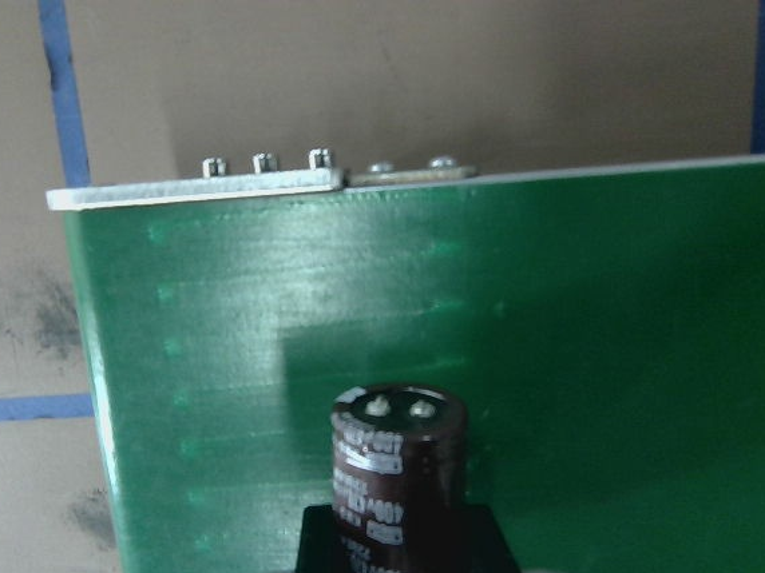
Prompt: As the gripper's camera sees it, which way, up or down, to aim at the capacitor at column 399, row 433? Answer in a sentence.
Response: To point right at the capacitor at column 399, row 433, the image-frame shift for the gripper is up.

